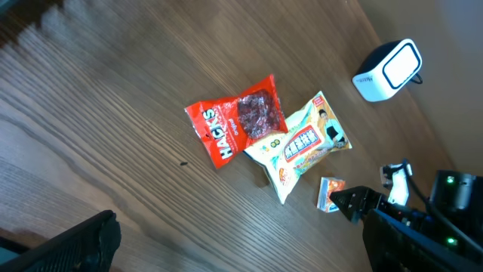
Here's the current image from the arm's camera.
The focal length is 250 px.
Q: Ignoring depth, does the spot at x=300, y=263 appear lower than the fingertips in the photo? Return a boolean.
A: True
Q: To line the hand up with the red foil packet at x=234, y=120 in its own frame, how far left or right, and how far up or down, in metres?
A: Left by 0.013 metres; down by 0.084 metres
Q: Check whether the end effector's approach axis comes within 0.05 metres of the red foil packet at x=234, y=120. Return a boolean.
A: False
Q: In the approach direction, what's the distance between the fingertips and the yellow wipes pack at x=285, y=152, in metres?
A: 0.335 metres
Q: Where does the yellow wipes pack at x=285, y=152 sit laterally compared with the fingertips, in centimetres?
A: Right by 8.2 centimetres
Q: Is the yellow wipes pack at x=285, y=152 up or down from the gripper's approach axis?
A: Down
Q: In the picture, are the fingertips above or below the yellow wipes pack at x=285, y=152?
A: Below
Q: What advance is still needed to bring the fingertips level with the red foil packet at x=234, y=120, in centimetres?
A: 30.9 centimetres
